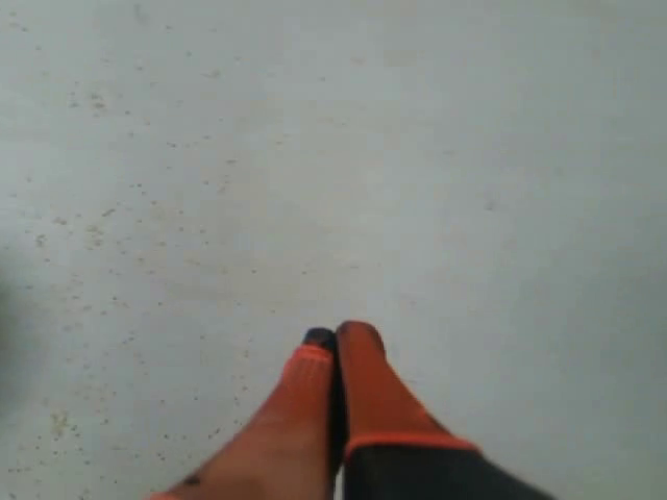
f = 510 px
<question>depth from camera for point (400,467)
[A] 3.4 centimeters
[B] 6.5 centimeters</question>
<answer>[B] 6.5 centimeters</answer>
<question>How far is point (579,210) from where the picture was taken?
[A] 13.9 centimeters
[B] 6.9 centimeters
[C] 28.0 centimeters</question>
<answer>[C] 28.0 centimeters</answer>
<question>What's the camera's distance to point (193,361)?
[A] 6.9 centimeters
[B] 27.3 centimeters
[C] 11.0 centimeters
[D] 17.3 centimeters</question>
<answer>[B] 27.3 centimeters</answer>
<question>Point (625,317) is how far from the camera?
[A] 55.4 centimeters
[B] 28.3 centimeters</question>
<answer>[B] 28.3 centimeters</answer>
